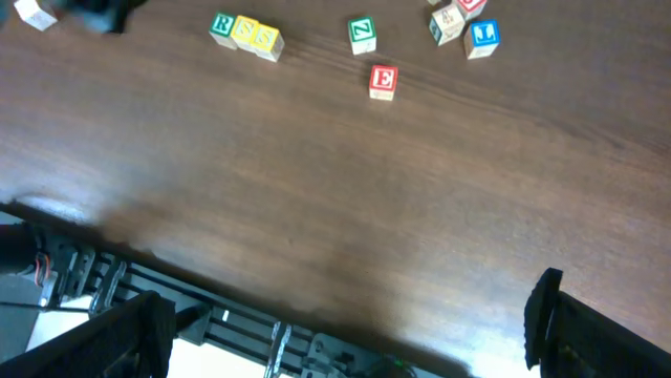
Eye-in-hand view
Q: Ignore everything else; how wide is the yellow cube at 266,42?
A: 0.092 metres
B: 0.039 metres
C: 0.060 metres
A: B
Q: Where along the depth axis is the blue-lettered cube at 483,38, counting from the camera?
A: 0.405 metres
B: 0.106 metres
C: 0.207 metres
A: A
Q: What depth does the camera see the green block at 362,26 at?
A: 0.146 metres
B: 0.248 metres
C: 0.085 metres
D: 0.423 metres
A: D
